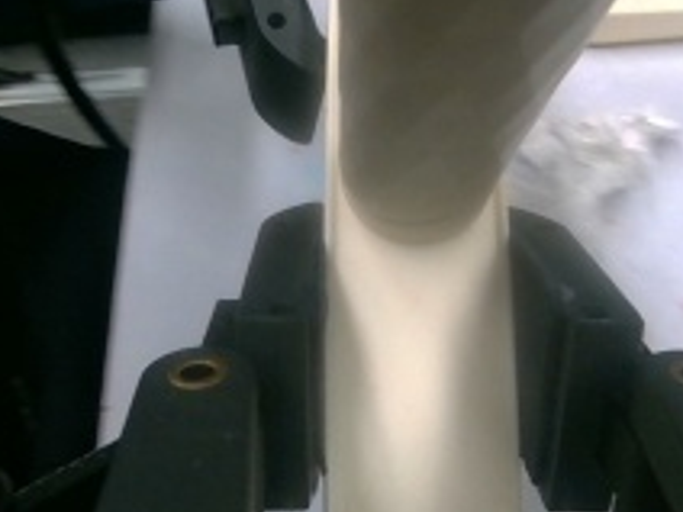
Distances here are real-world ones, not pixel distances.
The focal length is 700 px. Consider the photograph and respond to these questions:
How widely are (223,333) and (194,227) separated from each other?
18.8 cm

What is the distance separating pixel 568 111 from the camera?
303 millimetres

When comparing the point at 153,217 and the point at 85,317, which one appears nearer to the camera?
the point at 153,217

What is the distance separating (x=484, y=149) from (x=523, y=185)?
0.657ft

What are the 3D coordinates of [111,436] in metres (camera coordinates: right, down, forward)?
(-0.070, 0.055, 0.213)

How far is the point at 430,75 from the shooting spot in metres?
0.070

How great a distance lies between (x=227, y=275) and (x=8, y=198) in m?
0.164

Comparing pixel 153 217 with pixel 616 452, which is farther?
pixel 153 217

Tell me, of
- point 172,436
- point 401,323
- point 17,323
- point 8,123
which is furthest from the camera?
point 8,123

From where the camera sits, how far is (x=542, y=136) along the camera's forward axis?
0.291 m

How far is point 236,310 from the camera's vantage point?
0.080 metres

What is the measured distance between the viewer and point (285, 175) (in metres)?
0.282

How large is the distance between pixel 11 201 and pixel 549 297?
0.328 metres

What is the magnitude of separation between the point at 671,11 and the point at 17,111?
1.327 metres

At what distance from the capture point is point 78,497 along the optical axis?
6.9cm

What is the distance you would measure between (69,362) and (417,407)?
0.235 meters

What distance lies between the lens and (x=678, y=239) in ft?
0.833

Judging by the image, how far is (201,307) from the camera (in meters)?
0.242

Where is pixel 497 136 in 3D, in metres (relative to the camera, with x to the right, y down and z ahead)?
(0.018, -0.014, 0.080)

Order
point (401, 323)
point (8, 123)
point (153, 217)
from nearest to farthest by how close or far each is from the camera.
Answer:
1. point (401, 323)
2. point (153, 217)
3. point (8, 123)

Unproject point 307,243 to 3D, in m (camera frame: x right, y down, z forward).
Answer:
(-0.005, -0.002, 0.097)

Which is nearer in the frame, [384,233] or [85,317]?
[384,233]

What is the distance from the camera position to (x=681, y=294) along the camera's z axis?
0.782 ft
